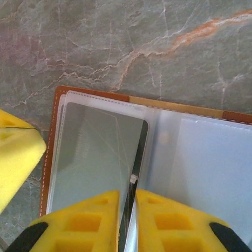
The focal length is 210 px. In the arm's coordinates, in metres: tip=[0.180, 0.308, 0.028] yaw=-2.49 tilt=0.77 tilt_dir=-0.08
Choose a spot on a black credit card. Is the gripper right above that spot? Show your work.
Black credit card: at (98, 155)
Spot straight below the gripper: (142, 193)
Error right in the picture ~ -0.027 m
Error up in the picture ~ 0.017 m
Picture right, in the arm's axes = (cos(yaw), sin(yaw)) = (cos(-2.49), sin(-2.49)) = (-0.795, -0.606)
Picture up, in the arm's axes = (-sin(yaw), cos(yaw)) = (0.606, -0.795)
Move = error right * picture right + error up * picture up = -0.027 * (-0.795, -0.606) + 0.017 * (0.606, -0.795) = (0.032, 0.003) m
New position = tip + move = (0.180, 0.308) + (0.032, 0.003) = (0.212, 0.311) m
Distance to move = sqrt(0.032**2 + 0.003**2) = 0.032 m
Lined up (within 0.02 m)? 0.032 >= 0.02, so no
